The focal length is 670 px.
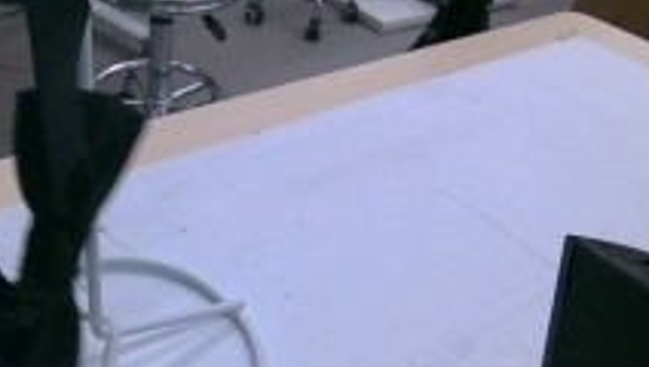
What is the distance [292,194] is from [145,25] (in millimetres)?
1602

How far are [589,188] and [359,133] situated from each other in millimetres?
159

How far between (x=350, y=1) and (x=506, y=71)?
5.913 feet

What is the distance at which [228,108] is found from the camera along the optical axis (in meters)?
0.526

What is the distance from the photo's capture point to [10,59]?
1744 millimetres

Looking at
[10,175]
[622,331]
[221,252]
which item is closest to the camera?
[622,331]

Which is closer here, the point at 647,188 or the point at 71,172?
the point at 71,172

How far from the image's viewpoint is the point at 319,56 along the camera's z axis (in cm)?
207.0

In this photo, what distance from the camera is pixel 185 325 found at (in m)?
0.319

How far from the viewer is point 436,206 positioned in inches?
17.42

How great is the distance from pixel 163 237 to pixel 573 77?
42.0 centimetres

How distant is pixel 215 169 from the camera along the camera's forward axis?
426mm

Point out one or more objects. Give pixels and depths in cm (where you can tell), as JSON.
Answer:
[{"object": "white wire rack", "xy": [163, 325]}, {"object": "strap", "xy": [65, 172], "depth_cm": 16.4}]

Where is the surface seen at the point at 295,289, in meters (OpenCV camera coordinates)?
(-0.016, 0.057, 0.357)

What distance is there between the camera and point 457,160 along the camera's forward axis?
48.9cm

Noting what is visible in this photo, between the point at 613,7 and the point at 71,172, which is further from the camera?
the point at 613,7

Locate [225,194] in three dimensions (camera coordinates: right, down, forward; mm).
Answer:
(-62, 7, 409)

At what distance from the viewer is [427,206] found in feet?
1.446
